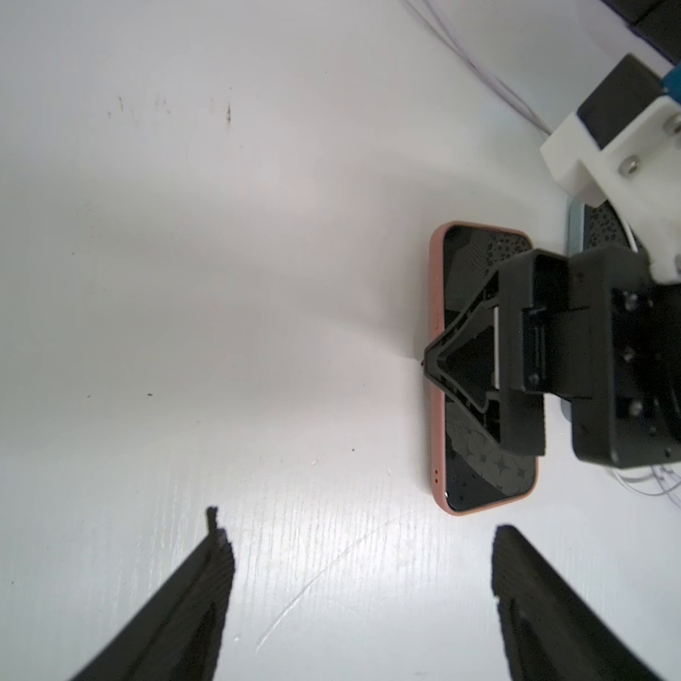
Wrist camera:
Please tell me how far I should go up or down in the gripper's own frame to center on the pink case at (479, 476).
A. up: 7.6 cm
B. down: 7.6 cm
B.
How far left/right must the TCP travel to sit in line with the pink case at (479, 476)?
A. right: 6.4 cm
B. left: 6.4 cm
A.
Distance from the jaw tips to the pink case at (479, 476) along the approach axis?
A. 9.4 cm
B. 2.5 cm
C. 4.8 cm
A.
